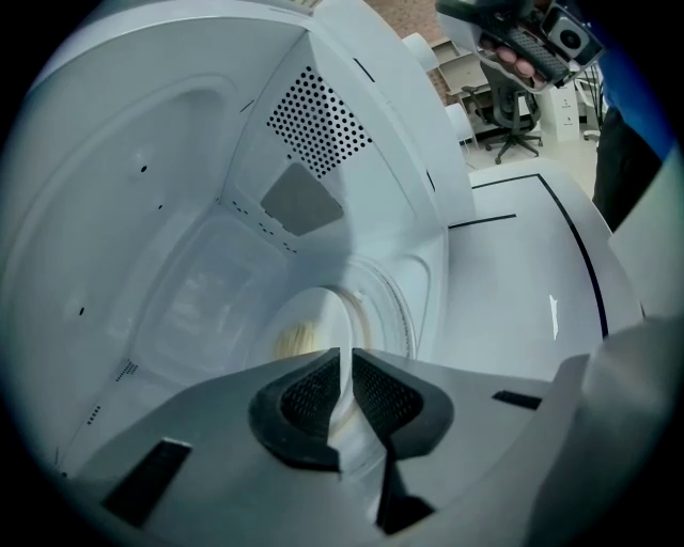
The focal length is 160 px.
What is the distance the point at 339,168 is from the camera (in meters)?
0.11

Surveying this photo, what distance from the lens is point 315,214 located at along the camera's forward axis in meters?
0.16

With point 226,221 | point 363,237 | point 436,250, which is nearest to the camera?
point 436,250

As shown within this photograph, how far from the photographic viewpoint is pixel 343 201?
135 millimetres

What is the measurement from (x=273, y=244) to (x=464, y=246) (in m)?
0.27

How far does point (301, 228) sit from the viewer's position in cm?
19.0

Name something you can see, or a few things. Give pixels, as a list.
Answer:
- white plate [322,316]
- turntable [390,310]
- perforated cavity wall [317,119]

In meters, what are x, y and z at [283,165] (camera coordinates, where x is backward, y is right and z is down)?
(-0.119, -0.050, -0.090)

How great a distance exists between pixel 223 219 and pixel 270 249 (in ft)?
0.29

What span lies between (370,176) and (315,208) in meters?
0.07

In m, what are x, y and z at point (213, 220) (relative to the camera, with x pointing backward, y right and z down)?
(-0.195, -0.190, -0.074)

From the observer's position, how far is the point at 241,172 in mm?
138

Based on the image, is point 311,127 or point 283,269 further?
point 283,269

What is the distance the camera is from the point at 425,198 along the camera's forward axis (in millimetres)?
105

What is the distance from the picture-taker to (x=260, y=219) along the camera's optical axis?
205 mm

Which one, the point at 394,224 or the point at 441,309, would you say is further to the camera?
the point at 394,224

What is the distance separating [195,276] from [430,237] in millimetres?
284

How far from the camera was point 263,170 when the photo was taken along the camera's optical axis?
0.13 m
